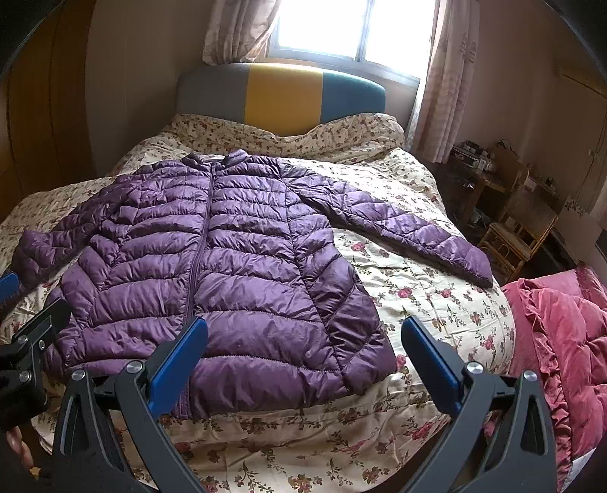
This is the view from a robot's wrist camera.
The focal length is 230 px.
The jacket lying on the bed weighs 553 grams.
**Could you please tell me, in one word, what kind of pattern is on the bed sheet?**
Floral

**Say the depth of pixel [156, 147]. No need to be exact. Reply in plain English.**
The depth is 745 mm.

**Give the depth of pixel [473, 160] relative to the camera. No need to be exact. Reply in plain English.**
I'd estimate 1270 mm.

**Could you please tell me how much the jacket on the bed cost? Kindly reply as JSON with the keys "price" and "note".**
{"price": null, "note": "The price cannot be determined from the photo."}

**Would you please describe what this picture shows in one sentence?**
A purple quilted jacket is spread out on a bed with patterned bedding in a bedroom, with dark gripper arms with blue pads in the foreground and a window behind the headboard.

**From the camera's point of view, which is nearer: pixel [375, 99] or the cluttered wooden desk at [478, 170]? Reply in plain English.**
Pretty sure it's pixel [375, 99].

**Say which is more distant from the camera: pixel [337, 186] or pixel [431, 112]. Reply in plain English.**
The farther one is pixel [431, 112].

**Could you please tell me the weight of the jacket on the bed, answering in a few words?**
It weighs 553 grams.

